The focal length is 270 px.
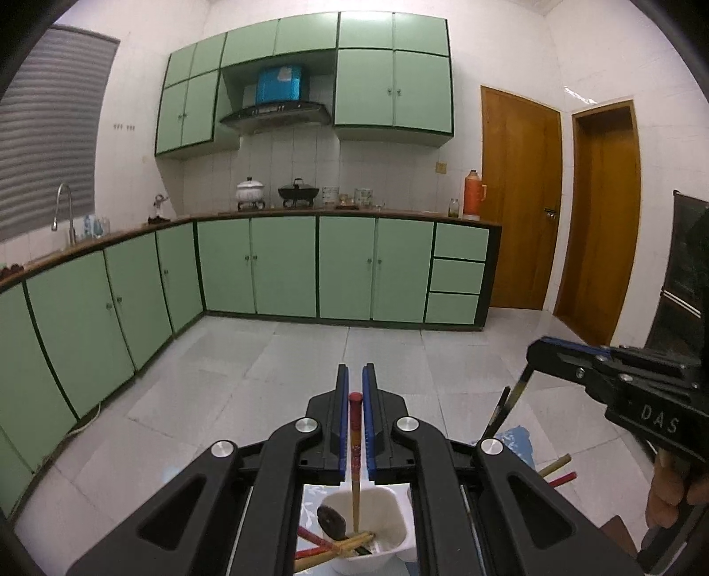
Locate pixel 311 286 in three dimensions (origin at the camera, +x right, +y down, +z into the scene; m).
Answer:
(-0.290, -0.099, 1.798)

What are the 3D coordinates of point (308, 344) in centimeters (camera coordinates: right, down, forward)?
(-28.5, 26.6, 165.0)

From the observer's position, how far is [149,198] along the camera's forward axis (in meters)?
1.64

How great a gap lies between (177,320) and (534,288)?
3.04 metres

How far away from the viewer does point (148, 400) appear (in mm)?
1000

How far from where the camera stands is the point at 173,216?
199.6 centimetres

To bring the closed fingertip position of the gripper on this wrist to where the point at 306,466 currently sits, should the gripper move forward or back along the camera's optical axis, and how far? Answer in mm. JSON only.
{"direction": "back", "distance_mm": 64}

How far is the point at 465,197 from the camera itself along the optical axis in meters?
1.66

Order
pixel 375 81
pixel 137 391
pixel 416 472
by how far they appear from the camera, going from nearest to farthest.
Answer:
pixel 416 472, pixel 137 391, pixel 375 81

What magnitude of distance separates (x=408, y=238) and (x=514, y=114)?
5.374ft

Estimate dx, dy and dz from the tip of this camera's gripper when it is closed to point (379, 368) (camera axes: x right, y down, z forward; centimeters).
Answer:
(13.6, 32.8, 130.7)

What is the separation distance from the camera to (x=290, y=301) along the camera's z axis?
1.85 meters

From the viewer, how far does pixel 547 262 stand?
2125 mm

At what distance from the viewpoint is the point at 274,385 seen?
4.139 ft

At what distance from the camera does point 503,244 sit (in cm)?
211.2

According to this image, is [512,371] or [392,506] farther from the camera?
[512,371]

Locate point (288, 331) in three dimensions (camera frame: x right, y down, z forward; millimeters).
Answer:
(-446, 201, 1791)

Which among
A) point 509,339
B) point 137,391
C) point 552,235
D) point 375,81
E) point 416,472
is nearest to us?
point 416,472

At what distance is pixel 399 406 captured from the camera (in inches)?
3.68

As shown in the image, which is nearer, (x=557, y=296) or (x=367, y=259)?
(x=367, y=259)

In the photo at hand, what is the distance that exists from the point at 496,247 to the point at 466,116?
117.5 centimetres

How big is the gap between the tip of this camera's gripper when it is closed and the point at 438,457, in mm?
72

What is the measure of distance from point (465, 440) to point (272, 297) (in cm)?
150.0

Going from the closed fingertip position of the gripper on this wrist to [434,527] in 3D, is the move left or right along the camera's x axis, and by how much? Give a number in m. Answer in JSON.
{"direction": "right", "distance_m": 0.017}

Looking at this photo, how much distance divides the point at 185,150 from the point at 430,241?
6.684ft

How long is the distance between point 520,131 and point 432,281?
64.91 inches

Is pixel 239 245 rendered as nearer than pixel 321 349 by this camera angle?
No
